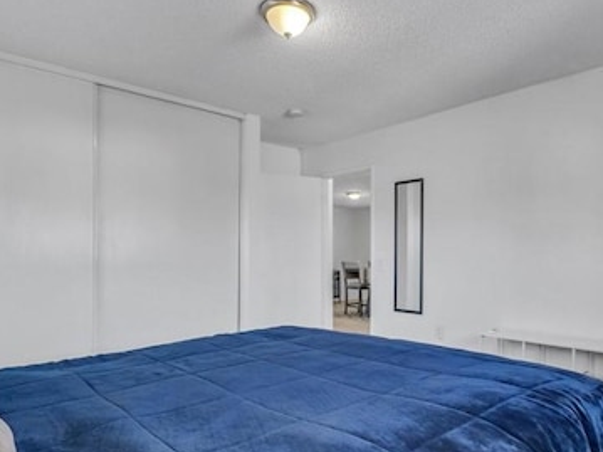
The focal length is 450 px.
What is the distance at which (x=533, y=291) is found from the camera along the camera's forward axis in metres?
3.31

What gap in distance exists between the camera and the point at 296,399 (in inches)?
53.0

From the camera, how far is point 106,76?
3.61m

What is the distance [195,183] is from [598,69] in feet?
10.6

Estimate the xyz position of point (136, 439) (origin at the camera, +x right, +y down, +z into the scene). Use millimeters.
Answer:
(-371, 495, 1073)

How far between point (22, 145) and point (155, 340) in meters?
1.64

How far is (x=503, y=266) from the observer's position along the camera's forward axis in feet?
11.6

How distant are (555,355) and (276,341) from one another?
86.6 inches

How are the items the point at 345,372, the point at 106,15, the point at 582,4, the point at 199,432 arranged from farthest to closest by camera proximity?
the point at 106,15, the point at 582,4, the point at 345,372, the point at 199,432

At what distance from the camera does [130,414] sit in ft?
4.14

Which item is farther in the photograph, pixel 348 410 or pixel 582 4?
pixel 582 4

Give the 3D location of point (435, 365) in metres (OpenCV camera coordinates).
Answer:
(0.53, 0.55, 1.69)

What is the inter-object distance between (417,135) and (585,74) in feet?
5.12

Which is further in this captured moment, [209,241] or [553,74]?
[209,241]

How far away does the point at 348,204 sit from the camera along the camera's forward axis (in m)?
10.3

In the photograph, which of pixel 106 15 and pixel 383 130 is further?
pixel 383 130

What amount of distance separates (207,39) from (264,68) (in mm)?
498

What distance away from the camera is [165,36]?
2.94 metres

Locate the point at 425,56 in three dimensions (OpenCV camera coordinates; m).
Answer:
(0.84, -1.11, 2.99)

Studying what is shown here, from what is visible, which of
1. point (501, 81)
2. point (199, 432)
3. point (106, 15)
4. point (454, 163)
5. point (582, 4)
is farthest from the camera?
point (454, 163)

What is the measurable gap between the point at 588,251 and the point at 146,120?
3497mm

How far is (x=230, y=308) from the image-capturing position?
13.8 ft

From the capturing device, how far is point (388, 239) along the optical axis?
4.62 meters
